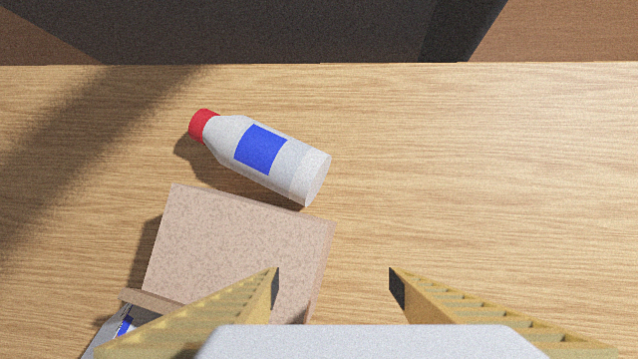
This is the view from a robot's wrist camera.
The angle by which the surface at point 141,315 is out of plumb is 0°.
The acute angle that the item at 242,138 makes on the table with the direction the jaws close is 26°.
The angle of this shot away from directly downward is 10°.
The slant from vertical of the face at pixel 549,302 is 90°.
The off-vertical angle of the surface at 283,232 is 90°.
